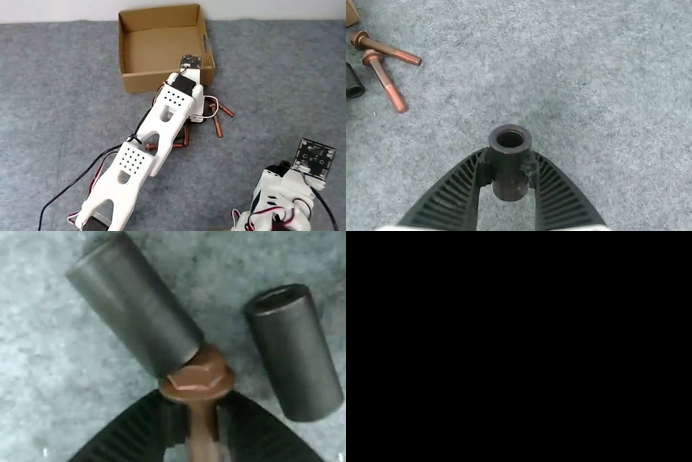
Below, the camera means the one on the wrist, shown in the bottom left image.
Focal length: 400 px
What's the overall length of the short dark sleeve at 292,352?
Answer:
1.5 inches
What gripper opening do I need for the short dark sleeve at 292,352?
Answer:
0.7 inches
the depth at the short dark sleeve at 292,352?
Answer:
4.1 inches
